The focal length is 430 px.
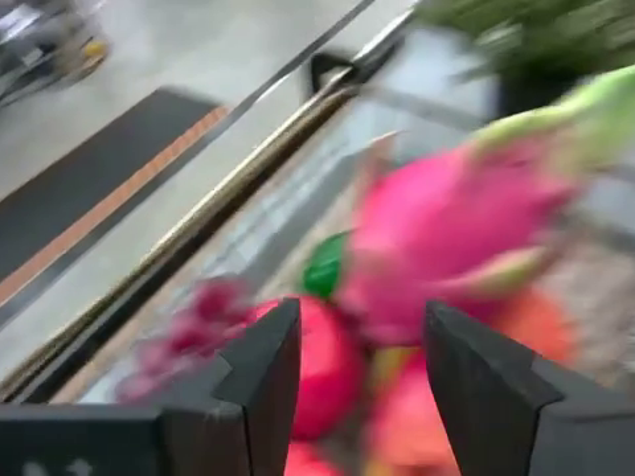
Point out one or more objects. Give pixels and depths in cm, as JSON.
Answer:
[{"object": "dragon fruit", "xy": [453, 230], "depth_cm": 18.1}, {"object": "red apple", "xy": [318, 364], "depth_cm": 21.9}]

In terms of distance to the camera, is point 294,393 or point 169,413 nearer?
point 169,413

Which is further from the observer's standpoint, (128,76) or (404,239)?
(128,76)

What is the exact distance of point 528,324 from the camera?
0.224 m

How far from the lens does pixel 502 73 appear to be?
1.189 feet

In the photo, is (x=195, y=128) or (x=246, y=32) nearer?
(x=195, y=128)

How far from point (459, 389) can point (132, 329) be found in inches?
11.94

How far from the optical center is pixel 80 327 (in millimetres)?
320

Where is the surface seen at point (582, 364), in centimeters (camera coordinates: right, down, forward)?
(17.1, 8.2, 27.1)

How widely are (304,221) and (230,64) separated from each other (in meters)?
2.117

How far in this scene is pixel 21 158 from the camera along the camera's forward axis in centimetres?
197.9

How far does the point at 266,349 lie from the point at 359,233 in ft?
0.462

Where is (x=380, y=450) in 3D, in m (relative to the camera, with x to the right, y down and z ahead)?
(0.026, 0.088, 0.175)

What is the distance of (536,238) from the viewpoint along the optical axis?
0.622ft

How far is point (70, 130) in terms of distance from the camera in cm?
206.8

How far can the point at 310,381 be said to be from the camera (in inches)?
8.44

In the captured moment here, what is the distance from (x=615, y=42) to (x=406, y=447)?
0.294 meters

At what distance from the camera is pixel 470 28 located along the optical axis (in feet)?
1.072
